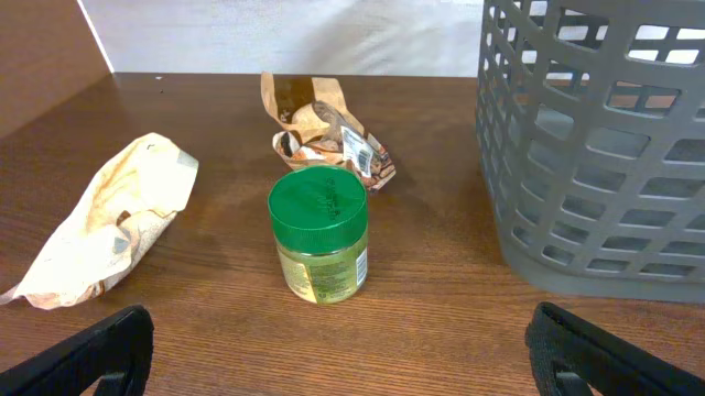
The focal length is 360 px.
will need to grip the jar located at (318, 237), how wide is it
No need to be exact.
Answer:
61 mm
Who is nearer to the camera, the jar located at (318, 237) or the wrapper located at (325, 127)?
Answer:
the jar
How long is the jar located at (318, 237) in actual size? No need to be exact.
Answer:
101 mm
